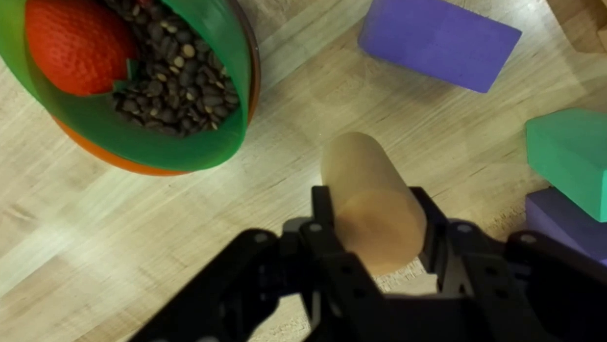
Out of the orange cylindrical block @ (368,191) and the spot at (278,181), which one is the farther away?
The spot at (278,181)
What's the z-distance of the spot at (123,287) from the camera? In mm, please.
338 millimeters
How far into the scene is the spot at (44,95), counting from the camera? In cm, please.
19.1 centimeters
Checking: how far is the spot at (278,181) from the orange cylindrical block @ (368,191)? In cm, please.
15.0 centimeters
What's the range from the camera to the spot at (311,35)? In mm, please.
231 millimeters
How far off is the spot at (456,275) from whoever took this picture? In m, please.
0.106 meters
